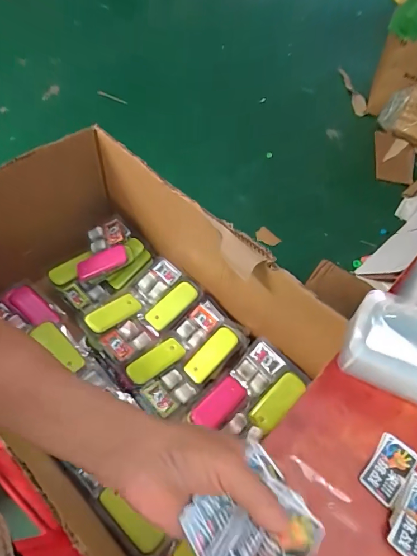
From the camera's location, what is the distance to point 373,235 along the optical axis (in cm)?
140.9

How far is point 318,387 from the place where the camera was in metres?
0.368

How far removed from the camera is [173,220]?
636mm

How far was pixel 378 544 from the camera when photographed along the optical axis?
30.3 centimetres

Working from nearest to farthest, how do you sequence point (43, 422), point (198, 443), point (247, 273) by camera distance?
point (198, 443), point (43, 422), point (247, 273)

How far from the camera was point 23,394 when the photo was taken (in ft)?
0.902

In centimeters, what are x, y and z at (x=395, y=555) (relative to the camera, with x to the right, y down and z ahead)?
(14.9, 22.1, 29.8)

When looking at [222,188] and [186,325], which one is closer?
[186,325]

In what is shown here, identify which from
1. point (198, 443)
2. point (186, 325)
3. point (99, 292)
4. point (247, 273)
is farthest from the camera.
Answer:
point (99, 292)

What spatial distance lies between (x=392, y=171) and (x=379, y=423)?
1.523 m

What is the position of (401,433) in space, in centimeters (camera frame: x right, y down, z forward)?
(18.1, 14.6, 35.2)

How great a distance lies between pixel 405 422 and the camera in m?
0.358

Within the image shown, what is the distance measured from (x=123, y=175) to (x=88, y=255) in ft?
0.642

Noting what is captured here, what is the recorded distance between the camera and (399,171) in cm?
160.2

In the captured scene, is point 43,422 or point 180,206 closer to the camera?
point 43,422

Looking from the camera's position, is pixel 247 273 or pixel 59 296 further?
pixel 59 296

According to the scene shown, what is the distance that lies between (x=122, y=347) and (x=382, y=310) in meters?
0.439

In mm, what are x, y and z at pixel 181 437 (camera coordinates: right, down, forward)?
(-17, 98, 231)

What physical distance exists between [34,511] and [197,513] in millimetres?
672

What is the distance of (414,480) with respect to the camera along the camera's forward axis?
0.325 m

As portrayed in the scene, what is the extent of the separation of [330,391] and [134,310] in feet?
1.395

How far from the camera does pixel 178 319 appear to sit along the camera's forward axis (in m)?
0.697

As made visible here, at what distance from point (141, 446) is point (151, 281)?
1.686 ft
